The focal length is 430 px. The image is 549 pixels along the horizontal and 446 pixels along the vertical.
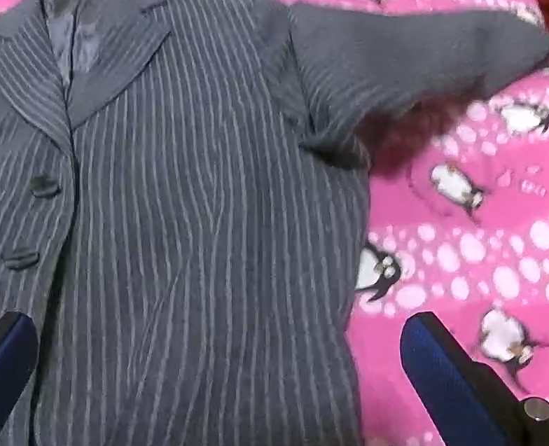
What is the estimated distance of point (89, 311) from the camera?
0.211 metres

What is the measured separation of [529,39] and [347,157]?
0.961 feet

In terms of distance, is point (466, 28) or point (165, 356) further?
point (466, 28)

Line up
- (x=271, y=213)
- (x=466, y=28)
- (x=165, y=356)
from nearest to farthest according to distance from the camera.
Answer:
(x=165, y=356)
(x=271, y=213)
(x=466, y=28)

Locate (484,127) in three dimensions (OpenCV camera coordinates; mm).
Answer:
(185, -78, 336)

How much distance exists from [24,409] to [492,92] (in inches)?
16.67

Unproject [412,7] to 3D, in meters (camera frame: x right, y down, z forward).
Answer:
(0.165, -0.239, 0.431)

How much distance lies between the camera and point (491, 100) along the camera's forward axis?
350 millimetres

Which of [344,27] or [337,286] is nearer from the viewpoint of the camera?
[337,286]

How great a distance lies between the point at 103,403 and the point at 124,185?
0.480ft

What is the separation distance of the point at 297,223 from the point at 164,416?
13.0 centimetres

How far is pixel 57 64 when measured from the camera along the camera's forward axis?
1.154 ft

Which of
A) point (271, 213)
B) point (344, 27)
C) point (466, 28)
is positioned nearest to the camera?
point (271, 213)

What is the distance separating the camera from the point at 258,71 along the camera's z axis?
1.080 ft

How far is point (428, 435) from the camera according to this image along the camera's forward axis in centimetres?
19.3

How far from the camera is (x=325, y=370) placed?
195 mm

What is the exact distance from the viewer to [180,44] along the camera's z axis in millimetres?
354

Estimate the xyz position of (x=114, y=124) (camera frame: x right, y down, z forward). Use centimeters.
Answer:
(-12.2, -7.5, 31.1)

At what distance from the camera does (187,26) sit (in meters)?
0.359

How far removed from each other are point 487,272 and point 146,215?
0.221 m

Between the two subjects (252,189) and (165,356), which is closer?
(165,356)

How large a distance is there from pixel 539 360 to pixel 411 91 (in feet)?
0.617

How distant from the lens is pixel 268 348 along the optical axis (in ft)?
0.665
